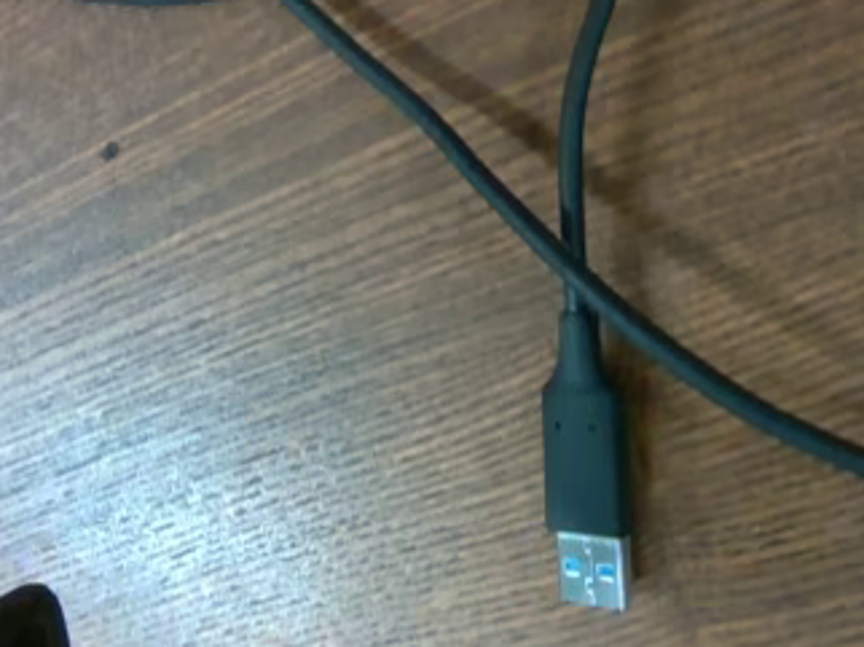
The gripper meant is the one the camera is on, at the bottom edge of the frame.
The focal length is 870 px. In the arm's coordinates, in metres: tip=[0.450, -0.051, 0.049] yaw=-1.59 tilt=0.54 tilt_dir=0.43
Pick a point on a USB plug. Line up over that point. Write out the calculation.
USB plug: at (588, 508)
Going straight down, the gripper lands at: (569, 541)
Error right in the image ≈ 0.003 m
Error up in the image ≈ 0.005 m
Image right, in the arm's axes = (cos(yaw), sin(yaw)) = (cos(-1.59), sin(-1.59)) = (-0.019, -1.000)
Image up, in the arm's axes = (-sin(yaw), cos(yaw)) = (1.000, -0.019)
Move = error right × image right + error up × image up = 0.003 × (-0.019, -1.000) + 0.005 × (1.000, -0.019) = (0.005, -0.003) m
Target = tip + move = (0.450, -0.051) + (0.005, -0.003) = (0.455, -0.054) m
Length of the move = √(0.005² + (-0.003)²) = 0.006 m
Lined up before moving (within 0.02 m)? 0.006 < 0.02, so yes
